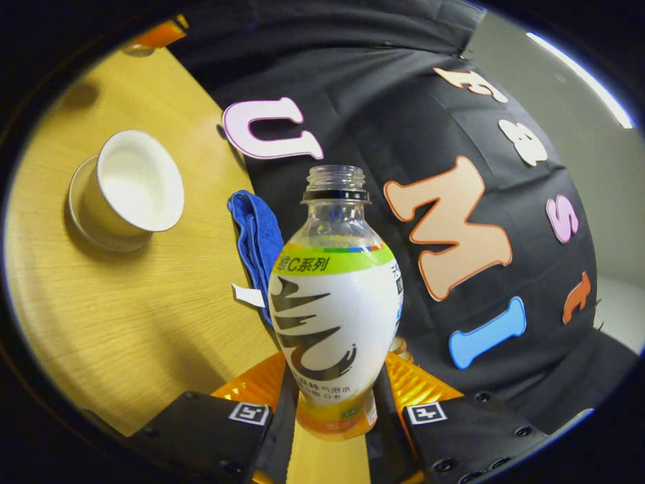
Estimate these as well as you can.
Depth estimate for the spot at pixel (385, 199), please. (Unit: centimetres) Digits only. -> 61
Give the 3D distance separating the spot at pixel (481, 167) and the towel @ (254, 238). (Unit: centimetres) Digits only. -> 74
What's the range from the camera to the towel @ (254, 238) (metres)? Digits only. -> 0.43
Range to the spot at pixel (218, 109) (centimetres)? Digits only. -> 59
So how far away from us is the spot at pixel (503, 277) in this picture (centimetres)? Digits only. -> 54
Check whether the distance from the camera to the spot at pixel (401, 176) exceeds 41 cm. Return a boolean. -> True
